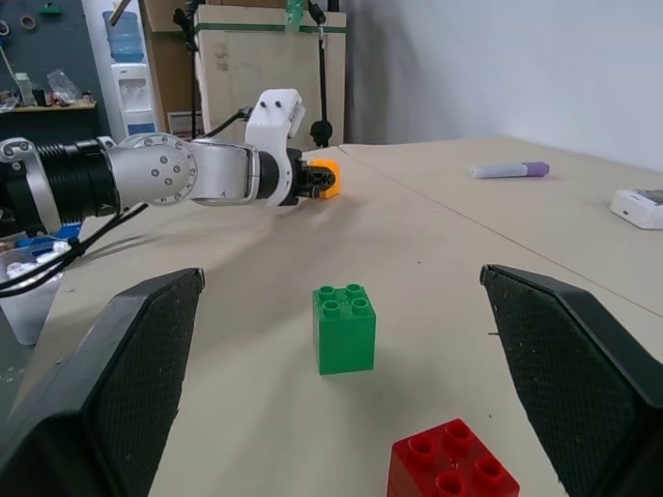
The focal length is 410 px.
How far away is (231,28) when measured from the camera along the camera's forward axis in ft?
3.288

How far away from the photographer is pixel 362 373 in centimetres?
23.1

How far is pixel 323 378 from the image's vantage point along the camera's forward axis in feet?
0.747

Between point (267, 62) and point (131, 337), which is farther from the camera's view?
point (267, 62)

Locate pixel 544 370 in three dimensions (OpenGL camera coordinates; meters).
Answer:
(0.041, -0.023, -0.077)

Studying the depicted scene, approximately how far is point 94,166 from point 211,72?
84.8 centimetres

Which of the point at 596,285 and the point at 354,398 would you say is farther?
the point at 596,285

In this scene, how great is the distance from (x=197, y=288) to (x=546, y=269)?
31.7cm

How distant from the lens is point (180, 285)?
3.46 inches

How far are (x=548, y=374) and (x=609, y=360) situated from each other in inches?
0.61

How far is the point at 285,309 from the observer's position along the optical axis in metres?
0.287

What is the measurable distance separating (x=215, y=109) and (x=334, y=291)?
0.962 metres

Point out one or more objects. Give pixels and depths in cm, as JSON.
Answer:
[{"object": "red cube", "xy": [450, 465], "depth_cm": 13.7}]

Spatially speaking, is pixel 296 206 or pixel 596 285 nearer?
pixel 596 285

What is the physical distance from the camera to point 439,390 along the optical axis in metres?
0.217

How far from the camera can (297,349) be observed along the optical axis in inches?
9.83

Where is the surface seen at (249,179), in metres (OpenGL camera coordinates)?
(-0.069, 0.060, -0.366)

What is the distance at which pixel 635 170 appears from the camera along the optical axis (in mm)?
612
